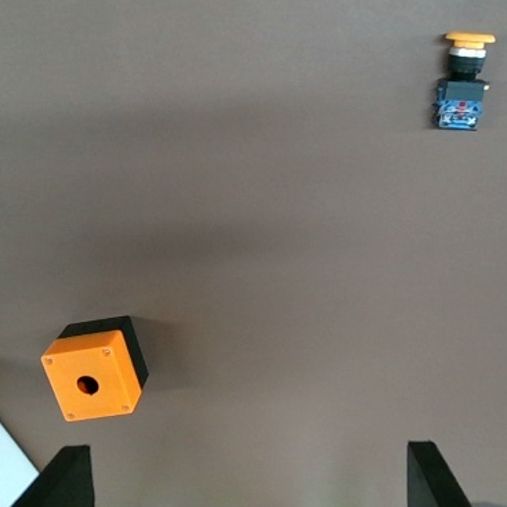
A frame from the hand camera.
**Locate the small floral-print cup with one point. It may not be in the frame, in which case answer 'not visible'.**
not visible

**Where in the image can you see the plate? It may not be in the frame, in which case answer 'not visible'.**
not visible

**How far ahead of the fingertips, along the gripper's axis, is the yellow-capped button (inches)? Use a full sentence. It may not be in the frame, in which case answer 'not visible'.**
The yellow-capped button lies ahead of the gripper tips, along the gripper axis, by 11.6 inches.

